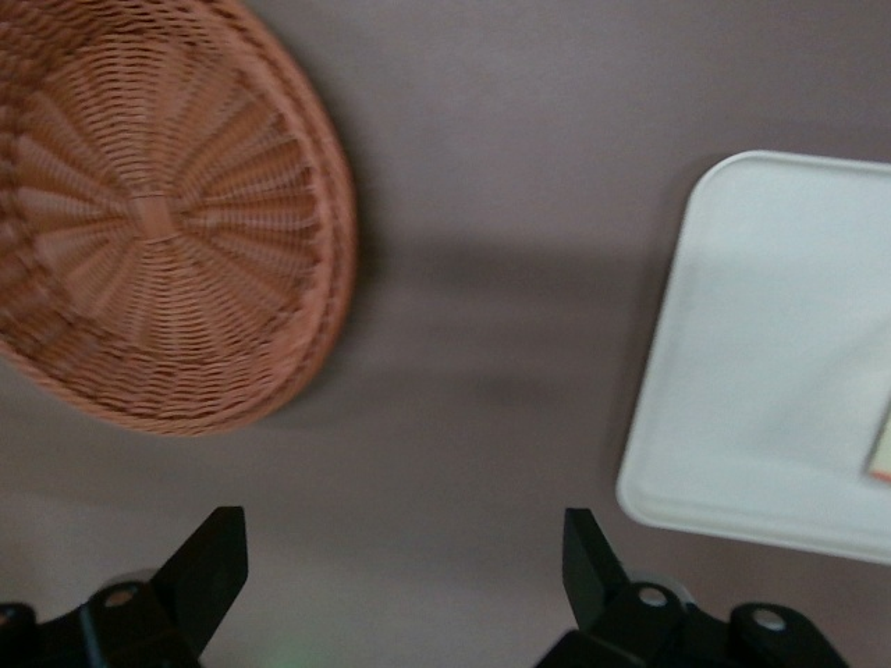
| the basket @ (155,221) distance along gripper axis (cm) | 22.6 |
| required vertical TCP shift to the basket @ (155,221), wrist frame (cm) | up: 9.9 |
